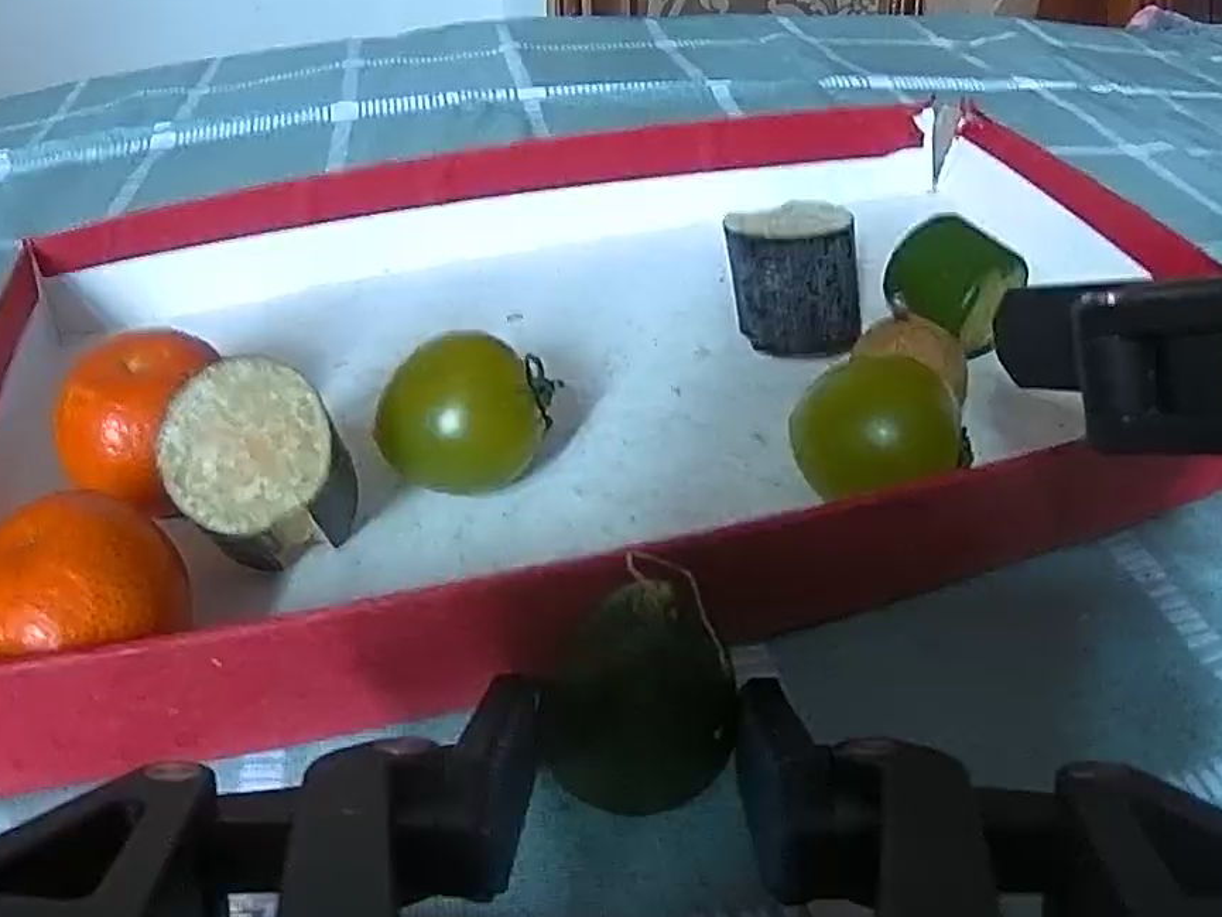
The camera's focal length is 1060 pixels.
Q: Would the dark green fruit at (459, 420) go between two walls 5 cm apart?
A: yes
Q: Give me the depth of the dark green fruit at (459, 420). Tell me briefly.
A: I'd say 21.0 cm.
